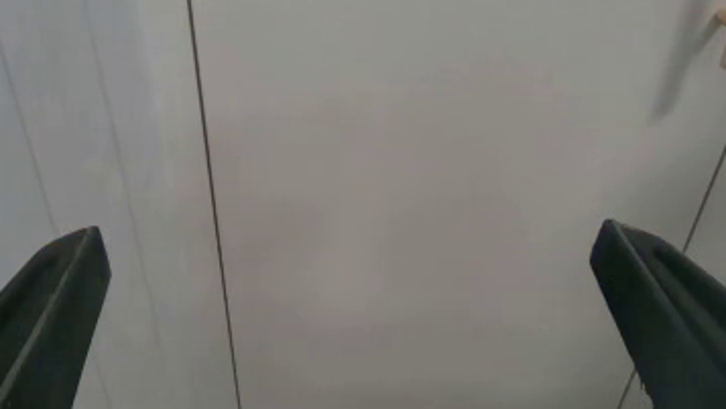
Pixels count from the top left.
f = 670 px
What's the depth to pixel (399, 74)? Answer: 460 millimetres
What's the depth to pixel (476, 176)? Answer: 512 millimetres
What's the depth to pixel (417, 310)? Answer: 582 millimetres
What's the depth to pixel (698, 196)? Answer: 541 millimetres
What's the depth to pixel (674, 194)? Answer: 537 millimetres
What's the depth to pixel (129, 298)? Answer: 378 millimetres
